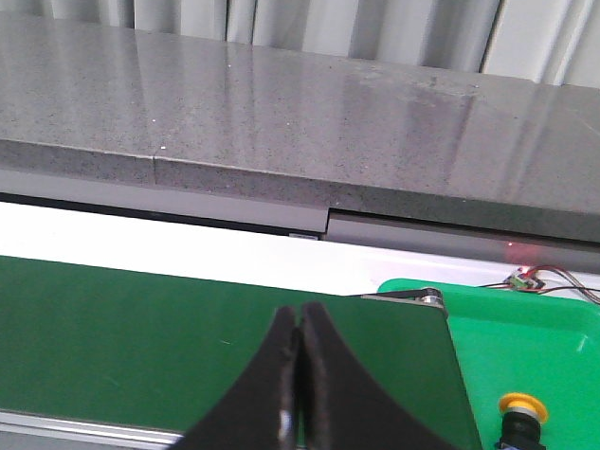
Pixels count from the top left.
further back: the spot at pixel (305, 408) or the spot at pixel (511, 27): the spot at pixel (511, 27)
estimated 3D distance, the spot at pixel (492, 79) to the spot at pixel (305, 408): 108 cm
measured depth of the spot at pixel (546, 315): 51 cm
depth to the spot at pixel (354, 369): 8 cm
